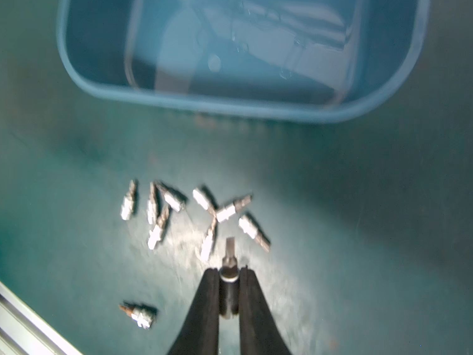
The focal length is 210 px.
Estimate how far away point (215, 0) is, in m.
0.217
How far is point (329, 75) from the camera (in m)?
0.190
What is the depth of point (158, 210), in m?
0.218
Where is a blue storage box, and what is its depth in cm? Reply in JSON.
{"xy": [294, 49], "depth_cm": 19.8}
